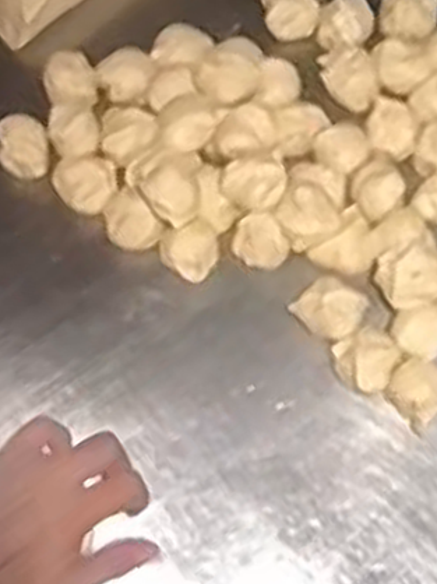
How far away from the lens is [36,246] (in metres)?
0.775

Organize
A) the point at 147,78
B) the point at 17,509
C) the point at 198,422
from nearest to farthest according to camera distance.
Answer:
the point at 17,509
the point at 198,422
the point at 147,78

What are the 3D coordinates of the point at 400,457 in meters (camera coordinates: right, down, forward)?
(0.123, 0.113, 0.724)

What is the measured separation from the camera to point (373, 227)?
766mm

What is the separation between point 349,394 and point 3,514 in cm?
24.9

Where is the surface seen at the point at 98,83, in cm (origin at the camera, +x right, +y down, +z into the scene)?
(-9.0, -15.7, 81.4)

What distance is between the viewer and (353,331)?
28.69 inches

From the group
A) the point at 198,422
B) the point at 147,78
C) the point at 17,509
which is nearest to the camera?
the point at 17,509

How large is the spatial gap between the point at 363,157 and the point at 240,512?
269mm

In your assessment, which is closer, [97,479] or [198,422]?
[97,479]

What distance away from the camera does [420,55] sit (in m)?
0.800

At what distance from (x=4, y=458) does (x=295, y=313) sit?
0.219 metres

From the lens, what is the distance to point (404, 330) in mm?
734

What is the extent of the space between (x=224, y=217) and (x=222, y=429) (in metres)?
0.151

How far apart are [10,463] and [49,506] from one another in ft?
0.149

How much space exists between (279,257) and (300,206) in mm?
40

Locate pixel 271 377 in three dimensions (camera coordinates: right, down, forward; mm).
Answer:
(37, 60, 748)

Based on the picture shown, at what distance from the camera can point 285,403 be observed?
743 mm

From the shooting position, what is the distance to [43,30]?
0.848m

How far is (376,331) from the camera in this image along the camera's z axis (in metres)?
0.730

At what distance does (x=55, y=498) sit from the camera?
65.5 cm

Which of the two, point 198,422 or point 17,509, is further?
point 198,422
